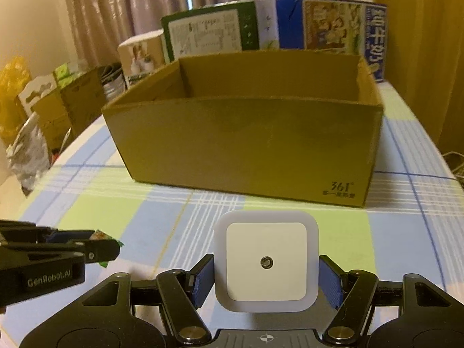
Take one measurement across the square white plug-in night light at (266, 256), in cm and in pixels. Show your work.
Real size ≈ 5.6 cm
Edge pixels: (266, 210), (266, 311)
Apparent size = 311 - 210 = 101 px
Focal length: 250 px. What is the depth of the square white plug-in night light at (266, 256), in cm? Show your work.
Depth = focal length * real size / apparent size = 250 * 5.6 / 101 = 13.9 cm
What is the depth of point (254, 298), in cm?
12.9
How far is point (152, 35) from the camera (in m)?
0.459
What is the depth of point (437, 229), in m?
0.247
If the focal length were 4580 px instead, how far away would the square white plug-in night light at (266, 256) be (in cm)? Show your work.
Depth = focal length * real size / apparent size = 4580 * 5.6 / 101 = 253.9 cm
